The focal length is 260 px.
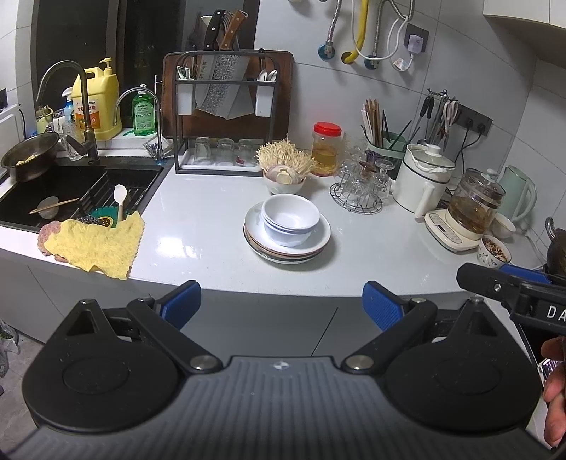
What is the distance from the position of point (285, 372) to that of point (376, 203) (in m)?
0.783

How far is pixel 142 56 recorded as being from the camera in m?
0.800

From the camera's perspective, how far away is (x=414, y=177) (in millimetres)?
731

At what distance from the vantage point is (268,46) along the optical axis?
0.705 meters

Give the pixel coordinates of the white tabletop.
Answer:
(198, 226)

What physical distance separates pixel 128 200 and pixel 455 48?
1275 millimetres

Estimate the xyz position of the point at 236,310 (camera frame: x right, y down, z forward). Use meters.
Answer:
(-0.091, 0.173, 0.501)

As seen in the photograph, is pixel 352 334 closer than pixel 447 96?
Yes

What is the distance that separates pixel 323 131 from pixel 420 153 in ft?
1.031

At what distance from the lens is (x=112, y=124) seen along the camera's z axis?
0.830 meters

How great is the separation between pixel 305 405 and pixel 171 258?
517mm

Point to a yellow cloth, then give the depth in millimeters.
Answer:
(99, 248), 480 millimeters

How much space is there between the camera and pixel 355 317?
0.539m

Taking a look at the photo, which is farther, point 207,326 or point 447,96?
point 447,96

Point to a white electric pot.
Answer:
(423,177)

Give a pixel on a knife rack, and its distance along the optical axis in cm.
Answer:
[223, 113], 69.5 cm

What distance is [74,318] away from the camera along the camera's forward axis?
0.228 ft

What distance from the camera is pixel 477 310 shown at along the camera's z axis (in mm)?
77

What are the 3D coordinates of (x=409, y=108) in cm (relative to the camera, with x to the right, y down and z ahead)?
(46.7, -42.0, 83.6)

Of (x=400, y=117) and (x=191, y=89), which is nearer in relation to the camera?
(x=191, y=89)

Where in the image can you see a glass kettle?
(474, 209)

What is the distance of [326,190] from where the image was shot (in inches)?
31.83

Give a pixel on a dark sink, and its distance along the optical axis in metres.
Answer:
[71, 184], 0.801 metres
